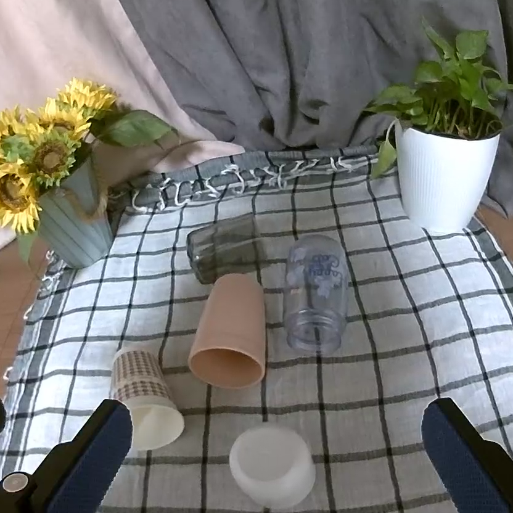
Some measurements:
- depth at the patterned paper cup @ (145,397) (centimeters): 32.3
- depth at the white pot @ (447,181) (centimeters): 42.7
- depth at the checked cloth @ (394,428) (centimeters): 33.3
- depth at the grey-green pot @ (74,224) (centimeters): 49.8
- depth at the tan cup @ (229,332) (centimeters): 35.5
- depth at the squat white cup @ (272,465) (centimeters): 26.4
